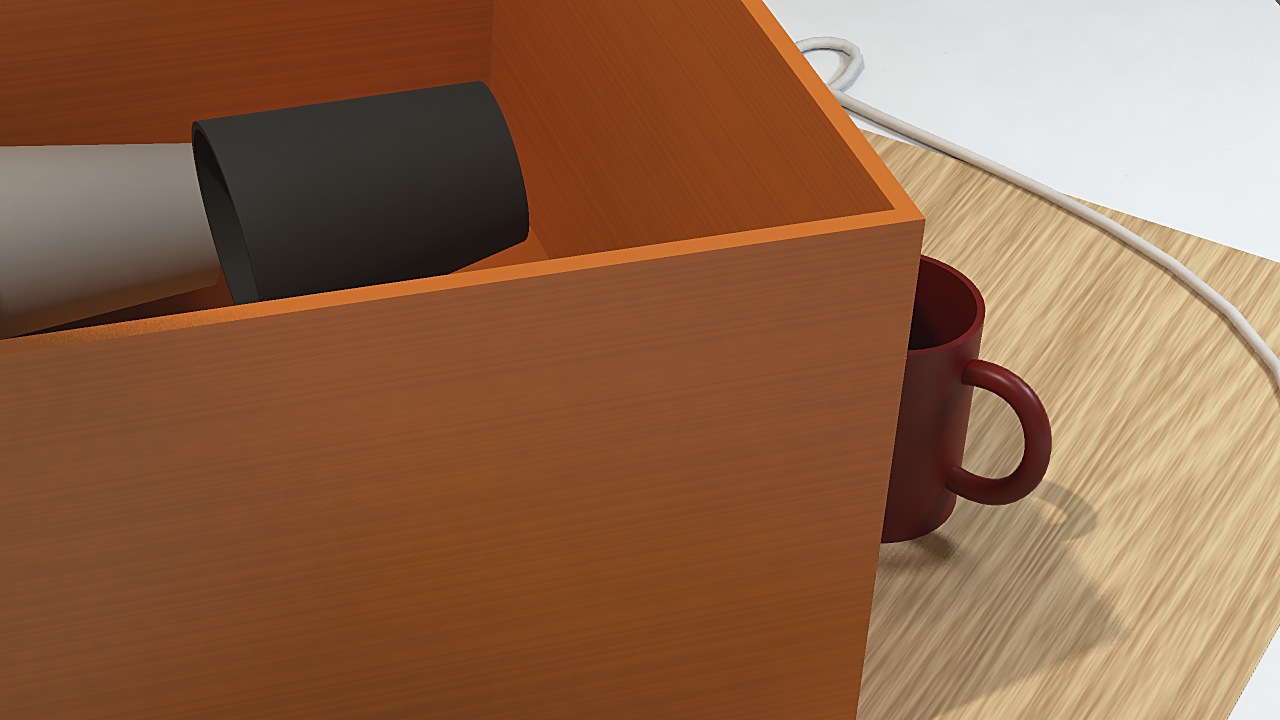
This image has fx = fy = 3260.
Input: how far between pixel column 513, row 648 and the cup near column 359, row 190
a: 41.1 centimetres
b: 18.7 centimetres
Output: b
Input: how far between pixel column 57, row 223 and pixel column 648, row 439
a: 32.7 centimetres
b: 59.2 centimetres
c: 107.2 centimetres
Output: a
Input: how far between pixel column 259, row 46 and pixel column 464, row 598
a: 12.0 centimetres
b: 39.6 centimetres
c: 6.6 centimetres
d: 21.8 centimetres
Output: b
